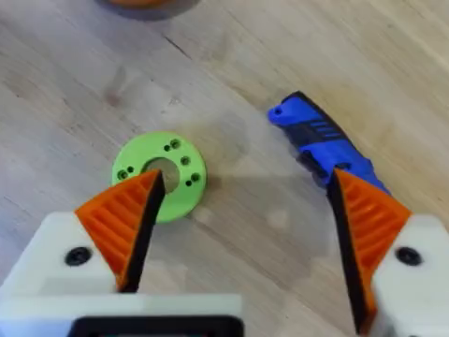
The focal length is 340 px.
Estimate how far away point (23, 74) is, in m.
0.333
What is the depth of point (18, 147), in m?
0.329
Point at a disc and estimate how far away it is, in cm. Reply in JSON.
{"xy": [144, 150], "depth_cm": 32.8}
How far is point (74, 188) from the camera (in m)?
0.335
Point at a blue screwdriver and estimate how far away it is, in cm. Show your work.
Pixel: (327, 149)
Endpoints: (310, 170), (347, 135)
Apparent span = sqrt((347 - 310)**2 + (170 - 135)**2) = 51 px
True span ~ 5.3 cm
Depth = focal length * true span / apparent span = 340 * 5.3 / 51 = 35.3 cm
